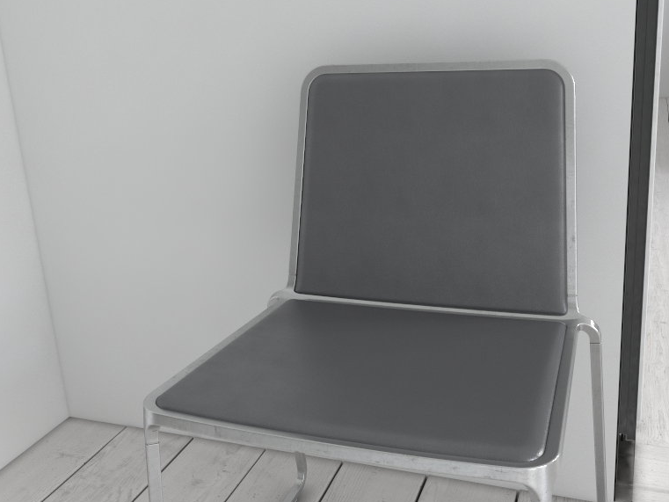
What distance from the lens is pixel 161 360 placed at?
1.68m

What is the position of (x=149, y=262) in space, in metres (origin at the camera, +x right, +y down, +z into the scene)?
(-0.38, 0.02, 1.60)

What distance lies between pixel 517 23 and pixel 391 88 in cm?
23

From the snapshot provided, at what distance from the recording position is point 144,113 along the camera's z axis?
58.8 inches

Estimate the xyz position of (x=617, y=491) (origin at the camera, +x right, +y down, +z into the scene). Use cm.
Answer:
(52, 44, 143)

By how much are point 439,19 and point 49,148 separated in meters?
0.85

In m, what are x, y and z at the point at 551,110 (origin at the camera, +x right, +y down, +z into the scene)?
(0.31, -0.20, 1.09)

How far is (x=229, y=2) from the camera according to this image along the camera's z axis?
53.5 inches

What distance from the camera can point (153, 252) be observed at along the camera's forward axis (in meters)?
1.59

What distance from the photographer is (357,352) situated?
103 centimetres

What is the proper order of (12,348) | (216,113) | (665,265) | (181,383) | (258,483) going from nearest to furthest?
(181,383), (216,113), (258,483), (12,348), (665,265)

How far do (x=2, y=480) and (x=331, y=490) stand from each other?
0.68m

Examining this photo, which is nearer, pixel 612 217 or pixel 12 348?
pixel 612 217

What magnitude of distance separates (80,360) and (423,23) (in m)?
1.07

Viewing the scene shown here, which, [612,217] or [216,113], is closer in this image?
[612,217]

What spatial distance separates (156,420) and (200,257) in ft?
2.23

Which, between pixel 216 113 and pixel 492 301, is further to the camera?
pixel 216 113

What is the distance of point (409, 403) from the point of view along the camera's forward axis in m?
0.89

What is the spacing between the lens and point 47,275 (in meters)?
1.72

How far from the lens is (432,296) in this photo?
1179mm

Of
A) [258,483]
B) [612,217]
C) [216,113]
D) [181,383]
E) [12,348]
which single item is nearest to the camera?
[181,383]

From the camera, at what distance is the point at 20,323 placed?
1.67 metres

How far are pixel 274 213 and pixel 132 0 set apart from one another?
1.54 feet
